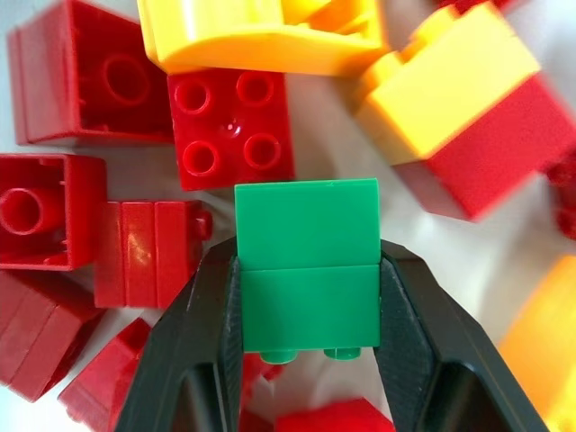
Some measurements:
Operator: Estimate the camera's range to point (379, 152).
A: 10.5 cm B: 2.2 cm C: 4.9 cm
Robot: A
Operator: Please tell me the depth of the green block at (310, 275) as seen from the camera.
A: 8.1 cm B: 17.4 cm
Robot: A
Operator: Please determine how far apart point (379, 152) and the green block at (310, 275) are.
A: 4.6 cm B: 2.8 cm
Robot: A
